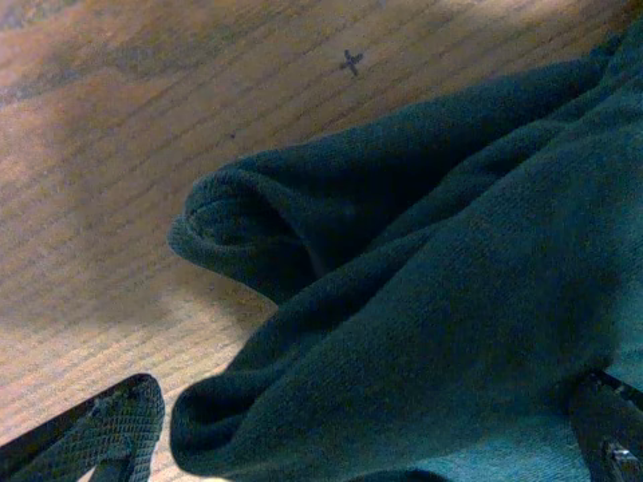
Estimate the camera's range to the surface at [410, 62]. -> 10.1 cm
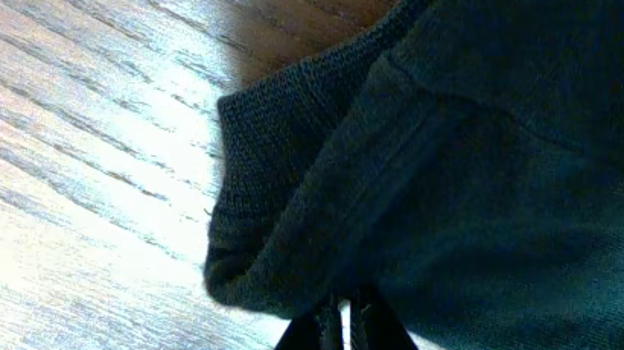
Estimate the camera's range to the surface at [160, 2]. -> 7.8 cm
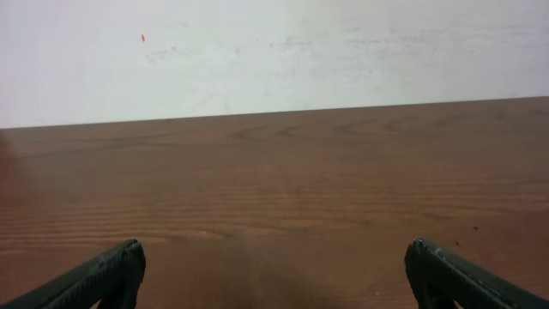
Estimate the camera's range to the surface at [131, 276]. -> 8.7 cm
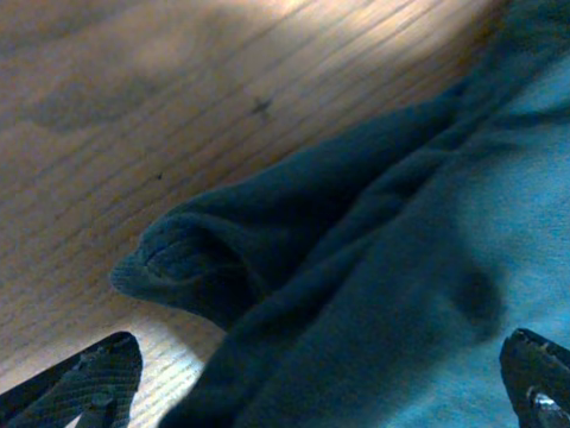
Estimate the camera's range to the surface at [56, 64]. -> 10.0 cm
